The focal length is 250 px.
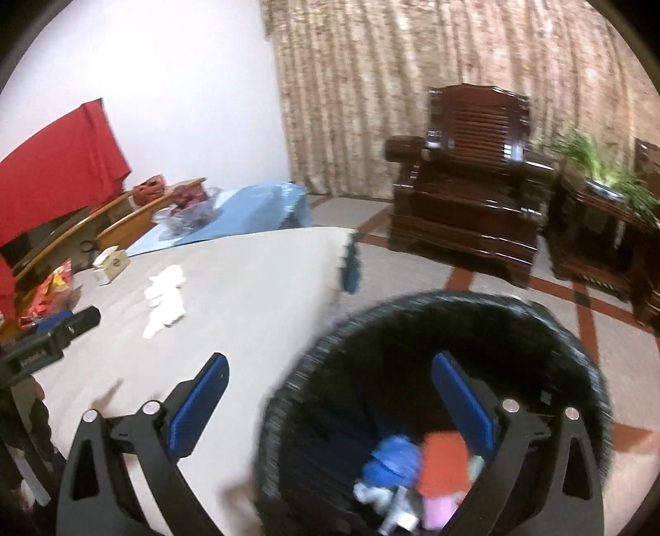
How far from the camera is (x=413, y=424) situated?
0.319 m

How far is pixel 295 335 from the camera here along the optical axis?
1.010ft

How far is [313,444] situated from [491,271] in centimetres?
123.9

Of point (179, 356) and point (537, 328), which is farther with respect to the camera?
point (179, 356)

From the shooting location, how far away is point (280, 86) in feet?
6.578

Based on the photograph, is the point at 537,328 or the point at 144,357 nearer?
the point at 537,328

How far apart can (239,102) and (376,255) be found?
1.854 metres

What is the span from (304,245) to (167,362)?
33.3 centimetres

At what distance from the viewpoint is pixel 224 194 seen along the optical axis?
1.046m

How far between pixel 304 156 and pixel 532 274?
2.246 m

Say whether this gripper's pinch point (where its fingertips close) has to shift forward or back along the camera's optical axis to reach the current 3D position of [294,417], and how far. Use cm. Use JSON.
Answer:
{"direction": "forward", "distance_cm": 6.8}

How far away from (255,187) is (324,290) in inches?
33.55

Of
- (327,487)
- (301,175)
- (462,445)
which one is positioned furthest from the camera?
(301,175)

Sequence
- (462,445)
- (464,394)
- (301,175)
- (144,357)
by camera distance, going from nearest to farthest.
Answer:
(464,394) < (462,445) < (144,357) < (301,175)

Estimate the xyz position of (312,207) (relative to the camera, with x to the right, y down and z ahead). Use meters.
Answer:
(-0.158, -0.670, 2.223)

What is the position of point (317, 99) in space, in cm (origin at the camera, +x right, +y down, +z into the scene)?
(-11.9, -167.6, 189.3)

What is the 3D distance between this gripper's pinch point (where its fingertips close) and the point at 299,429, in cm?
12.3

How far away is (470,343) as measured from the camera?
10.45 inches

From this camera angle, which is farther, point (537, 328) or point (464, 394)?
point (537, 328)

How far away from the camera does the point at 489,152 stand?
1196mm

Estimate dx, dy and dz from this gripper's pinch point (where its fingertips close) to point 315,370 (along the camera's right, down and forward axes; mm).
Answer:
(-15, 47, 99)

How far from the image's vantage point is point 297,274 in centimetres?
41.8

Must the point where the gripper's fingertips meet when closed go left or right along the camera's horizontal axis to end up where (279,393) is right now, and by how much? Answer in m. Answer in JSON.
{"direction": "left", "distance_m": 0.047}

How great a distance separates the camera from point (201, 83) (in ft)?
4.596

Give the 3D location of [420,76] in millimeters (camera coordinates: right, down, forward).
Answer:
(649, -1480, 1301)

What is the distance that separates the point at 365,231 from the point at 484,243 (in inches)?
32.34

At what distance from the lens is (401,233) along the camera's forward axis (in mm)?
1294
